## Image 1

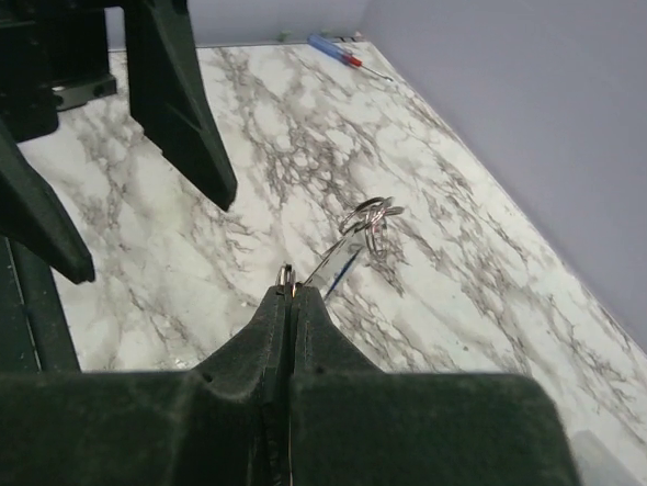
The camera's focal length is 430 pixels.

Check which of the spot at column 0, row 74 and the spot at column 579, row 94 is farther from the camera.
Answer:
the spot at column 579, row 94
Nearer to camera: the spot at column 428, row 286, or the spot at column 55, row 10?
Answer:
the spot at column 55, row 10
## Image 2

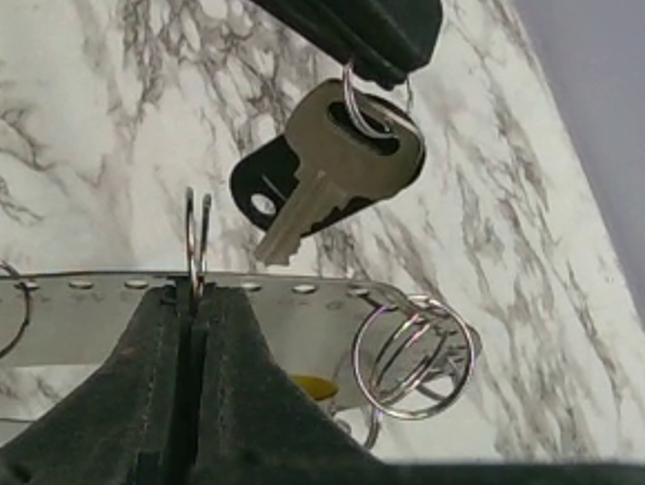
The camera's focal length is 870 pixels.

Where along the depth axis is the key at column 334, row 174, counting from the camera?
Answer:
15.7 cm
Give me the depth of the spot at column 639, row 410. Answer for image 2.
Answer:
64.9 cm
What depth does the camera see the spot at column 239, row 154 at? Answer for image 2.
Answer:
46.4 cm
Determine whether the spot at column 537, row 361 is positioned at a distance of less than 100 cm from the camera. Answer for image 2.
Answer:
yes
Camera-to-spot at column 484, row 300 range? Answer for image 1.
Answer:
61.7 cm
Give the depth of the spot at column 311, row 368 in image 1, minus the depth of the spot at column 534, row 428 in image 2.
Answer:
-47.9 cm
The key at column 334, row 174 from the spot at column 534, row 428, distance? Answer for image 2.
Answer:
43.8 cm
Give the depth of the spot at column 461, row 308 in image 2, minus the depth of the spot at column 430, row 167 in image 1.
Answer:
-20.4 cm
